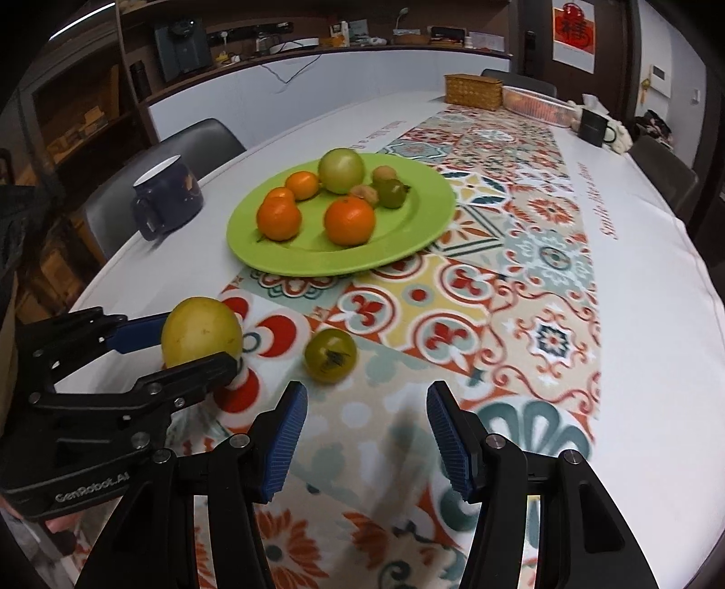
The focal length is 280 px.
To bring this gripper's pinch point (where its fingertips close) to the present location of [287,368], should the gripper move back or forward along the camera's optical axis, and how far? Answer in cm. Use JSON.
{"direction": "forward", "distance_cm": 3.5}

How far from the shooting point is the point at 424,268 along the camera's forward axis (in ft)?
0.673

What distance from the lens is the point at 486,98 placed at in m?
0.570

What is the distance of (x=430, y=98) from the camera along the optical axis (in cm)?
70.0

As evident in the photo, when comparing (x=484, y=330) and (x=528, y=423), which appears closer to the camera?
(x=528, y=423)

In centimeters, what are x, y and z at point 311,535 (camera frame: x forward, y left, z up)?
(10.4, 2.7, -11.0)

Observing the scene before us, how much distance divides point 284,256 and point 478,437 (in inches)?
7.12

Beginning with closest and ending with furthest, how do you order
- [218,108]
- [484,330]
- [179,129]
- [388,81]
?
[484,330], [179,129], [218,108], [388,81]

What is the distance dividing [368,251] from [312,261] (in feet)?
0.133

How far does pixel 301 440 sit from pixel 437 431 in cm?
7.5

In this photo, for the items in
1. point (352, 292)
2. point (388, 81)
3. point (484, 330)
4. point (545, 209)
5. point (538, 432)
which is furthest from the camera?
point (388, 81)

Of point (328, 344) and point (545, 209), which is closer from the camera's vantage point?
point (328, 344)

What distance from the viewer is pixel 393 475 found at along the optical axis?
0.122 m

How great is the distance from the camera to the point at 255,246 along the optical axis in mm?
217

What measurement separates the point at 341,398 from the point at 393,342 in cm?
4.7

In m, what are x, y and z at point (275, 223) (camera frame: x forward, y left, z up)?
(0.211, 0.074, 0.072)

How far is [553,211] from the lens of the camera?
247 millimetres

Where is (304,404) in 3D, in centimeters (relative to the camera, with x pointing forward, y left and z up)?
(11.6, 2.7, -4.1)

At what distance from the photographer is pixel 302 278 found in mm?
210

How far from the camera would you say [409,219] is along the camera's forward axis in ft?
0.750

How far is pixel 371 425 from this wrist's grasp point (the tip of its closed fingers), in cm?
2.5

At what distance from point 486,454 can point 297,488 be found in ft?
0.323

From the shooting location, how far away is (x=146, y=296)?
225 mm

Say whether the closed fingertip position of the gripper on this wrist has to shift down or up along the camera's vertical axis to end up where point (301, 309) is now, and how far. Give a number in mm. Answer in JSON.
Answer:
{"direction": "up", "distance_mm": 38}

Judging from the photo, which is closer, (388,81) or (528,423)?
(528,423)

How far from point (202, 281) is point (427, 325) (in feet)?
0.658

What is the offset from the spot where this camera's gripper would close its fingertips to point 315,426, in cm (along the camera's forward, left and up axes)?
(1.2, 2.9, -2.5)
